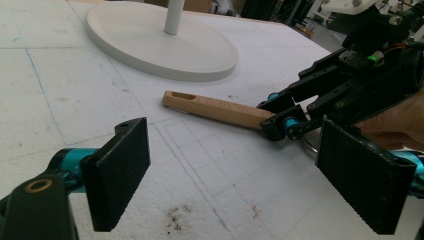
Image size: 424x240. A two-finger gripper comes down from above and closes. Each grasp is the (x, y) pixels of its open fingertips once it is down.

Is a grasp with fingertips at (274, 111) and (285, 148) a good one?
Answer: No

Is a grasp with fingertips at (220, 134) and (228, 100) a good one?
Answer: Yes

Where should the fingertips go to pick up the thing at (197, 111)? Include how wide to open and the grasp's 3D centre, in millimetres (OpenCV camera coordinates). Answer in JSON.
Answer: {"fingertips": [[225, 99], [225, 136]], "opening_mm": 59, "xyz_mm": [13, -4, 218]}

